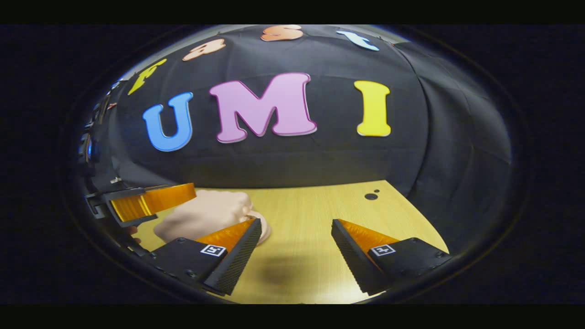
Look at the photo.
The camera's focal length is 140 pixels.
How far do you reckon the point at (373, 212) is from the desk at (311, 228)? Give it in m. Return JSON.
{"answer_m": 0.234}
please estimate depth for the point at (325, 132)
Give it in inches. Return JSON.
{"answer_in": 18.1}
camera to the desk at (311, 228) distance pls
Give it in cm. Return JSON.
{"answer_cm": 38.4}
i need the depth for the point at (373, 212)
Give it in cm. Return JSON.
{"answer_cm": 41.0}
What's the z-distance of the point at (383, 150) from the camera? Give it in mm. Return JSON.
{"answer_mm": 501}
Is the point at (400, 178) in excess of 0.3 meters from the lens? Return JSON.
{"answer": true}
